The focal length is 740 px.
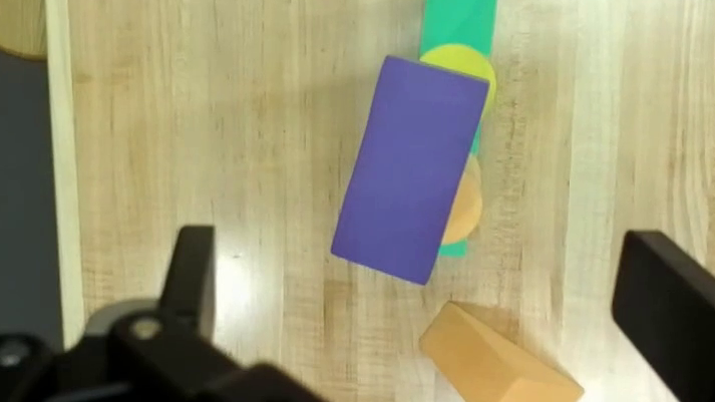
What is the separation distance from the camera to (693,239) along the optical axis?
1.555ft

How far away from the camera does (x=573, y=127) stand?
47.2 cm

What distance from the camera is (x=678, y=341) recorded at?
0.473 feet

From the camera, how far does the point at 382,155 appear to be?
24.7 cm

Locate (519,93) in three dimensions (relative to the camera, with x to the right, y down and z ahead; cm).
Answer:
(10.1, -6.8, 47.3)

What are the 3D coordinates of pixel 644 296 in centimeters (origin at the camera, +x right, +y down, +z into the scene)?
(5.8, 1.9, 15.7)

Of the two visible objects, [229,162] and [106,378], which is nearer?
[106,378]

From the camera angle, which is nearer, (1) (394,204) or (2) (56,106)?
(1) (394,204)

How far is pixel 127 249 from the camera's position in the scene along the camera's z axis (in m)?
0.539

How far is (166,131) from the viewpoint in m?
0.517

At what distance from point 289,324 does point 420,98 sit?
1.050 feet

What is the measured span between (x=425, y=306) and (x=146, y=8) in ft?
0.930

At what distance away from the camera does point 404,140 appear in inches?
9.65

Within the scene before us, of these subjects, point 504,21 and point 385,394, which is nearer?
point 504,21

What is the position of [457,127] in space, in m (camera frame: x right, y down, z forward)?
(0.032, -0.024, 0.243)

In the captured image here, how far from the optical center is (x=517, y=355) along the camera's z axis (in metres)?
0.491

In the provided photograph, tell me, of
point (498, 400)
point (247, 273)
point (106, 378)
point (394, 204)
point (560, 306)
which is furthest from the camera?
point (247, 273)

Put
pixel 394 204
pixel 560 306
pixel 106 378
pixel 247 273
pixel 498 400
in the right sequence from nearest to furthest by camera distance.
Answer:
pixel 106 378 → pixel 394 204 → pixel 498 400 → pixel 560 306 → pixel 247 273

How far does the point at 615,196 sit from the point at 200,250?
0.386 m

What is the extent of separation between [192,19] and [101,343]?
0.418 m

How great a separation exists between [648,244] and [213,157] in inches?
15.56

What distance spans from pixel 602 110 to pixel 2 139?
1574 mm

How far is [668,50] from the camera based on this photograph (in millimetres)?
455
